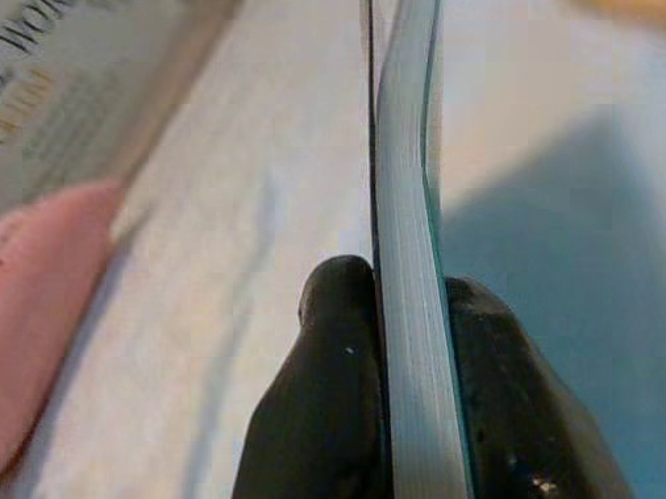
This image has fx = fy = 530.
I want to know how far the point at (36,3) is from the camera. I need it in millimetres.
980 millimetres
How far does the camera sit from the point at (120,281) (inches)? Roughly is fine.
24 inches
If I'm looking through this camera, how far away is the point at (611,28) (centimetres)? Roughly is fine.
24 centimetres
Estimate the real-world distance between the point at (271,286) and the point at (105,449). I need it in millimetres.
190 millimetres
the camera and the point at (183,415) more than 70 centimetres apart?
Nope
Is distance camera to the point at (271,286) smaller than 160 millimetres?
Nope
